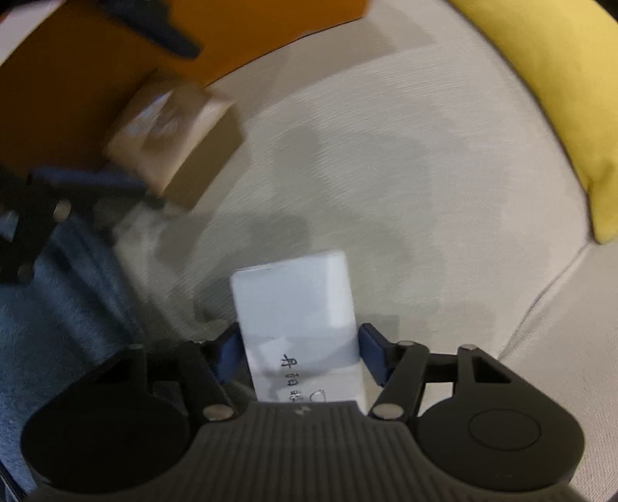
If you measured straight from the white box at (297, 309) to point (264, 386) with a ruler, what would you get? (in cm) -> About 3.8 cm apart.
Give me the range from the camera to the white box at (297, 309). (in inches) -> The camera is 4.6 in from the white box at (297, 309).
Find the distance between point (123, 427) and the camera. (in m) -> Around 0.042 m.
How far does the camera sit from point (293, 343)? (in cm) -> About 11.7 cm from the camera.
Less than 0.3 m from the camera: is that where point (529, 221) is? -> Yes
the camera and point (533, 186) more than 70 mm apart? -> Yes
